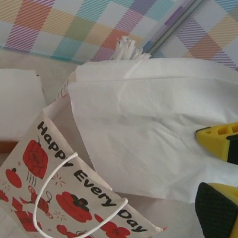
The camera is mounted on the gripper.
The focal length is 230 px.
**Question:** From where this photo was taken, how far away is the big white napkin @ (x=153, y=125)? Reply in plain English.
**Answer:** 26.6cm or so.

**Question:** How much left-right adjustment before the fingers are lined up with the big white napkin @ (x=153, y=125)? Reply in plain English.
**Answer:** Roughly 7.8cm to the right for the big white napkin @ (x=153, y=125).

